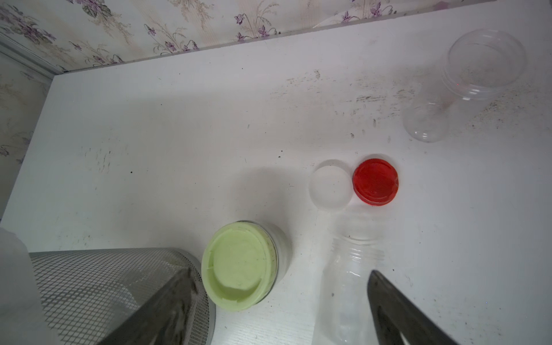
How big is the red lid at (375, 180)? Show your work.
Physical size ≈ 6.4 cm
Opposite edges: (375, 158), (375, 205)
Apparent size = 205 - 158 = 47 px
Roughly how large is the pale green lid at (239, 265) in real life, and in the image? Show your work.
Physical size ≈ 8.2 cm
Opposite edges: (203, 279), (276, 252)
Apparent size = sqrt((276 - 203)^2 + (279 - 252)^2) = 78 px
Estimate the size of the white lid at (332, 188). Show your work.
Physical size ≈ 6.6 cm
Opposite edges: (308, 188), (352, 188)
Apparent size = 352 - 308 = 44 px
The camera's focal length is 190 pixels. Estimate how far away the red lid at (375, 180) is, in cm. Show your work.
Depth = focal length * physical size / apparent size = 190 * 6.4 / 47 = 25.9 cm
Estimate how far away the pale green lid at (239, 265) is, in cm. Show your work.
Depth = focal length * physical size / apparent size = 190 * 8.2 / 78 = 20.0 cm
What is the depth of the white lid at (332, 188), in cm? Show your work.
Depth = focal length * physical size / apparent size = 190 * 6.6 / 44 = 28.5 cm
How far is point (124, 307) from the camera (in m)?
0.190
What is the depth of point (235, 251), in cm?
21.0
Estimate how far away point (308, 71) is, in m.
0.368
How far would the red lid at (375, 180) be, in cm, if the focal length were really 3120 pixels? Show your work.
Depth = focal length * physical size / apparent size = 3120 * 6.4 / 47 = 424.9 cm
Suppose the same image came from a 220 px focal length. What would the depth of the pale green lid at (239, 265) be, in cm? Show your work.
Depth = focal length * physical size / apparent size = 220 * 8.2 / 78 = 23.1 cm
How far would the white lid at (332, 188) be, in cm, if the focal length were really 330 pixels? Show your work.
Depth = focal length * physical size / apparent size = 330 * 6.6 / 44 = 49.5 cm
